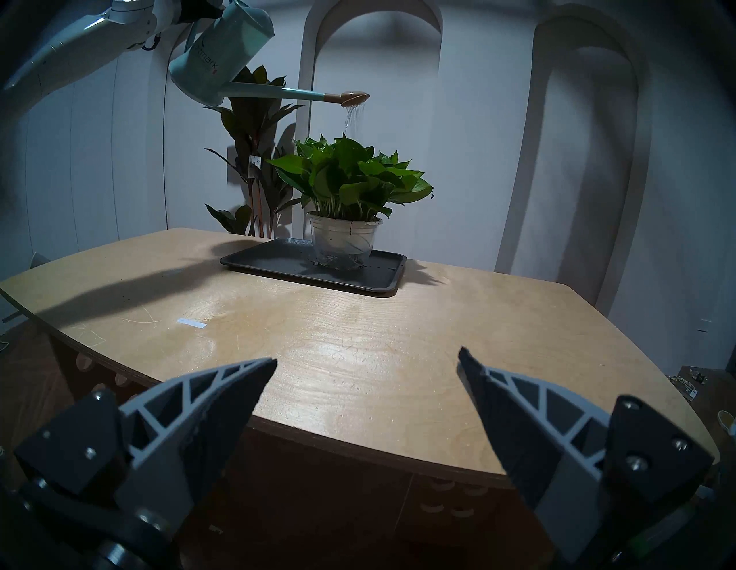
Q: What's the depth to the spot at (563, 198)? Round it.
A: 65 inches
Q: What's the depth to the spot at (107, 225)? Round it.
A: 94 inches
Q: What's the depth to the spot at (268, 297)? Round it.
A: 18 inches
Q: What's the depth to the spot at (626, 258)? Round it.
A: 59 inches
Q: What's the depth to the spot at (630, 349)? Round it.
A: 16 inches
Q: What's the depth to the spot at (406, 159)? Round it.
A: 70 inches
